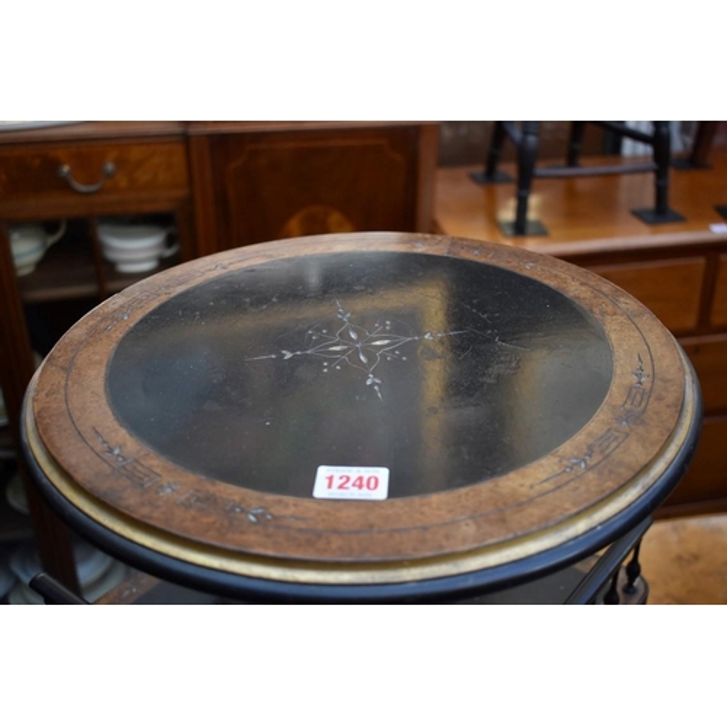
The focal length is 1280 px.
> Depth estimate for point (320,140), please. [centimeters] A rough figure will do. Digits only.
115
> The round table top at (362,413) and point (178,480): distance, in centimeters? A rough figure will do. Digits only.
13
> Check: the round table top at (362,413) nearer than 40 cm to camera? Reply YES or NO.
NO
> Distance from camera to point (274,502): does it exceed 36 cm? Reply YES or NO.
YES
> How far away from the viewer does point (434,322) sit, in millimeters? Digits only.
904
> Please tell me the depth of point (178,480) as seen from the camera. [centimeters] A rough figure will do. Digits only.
76
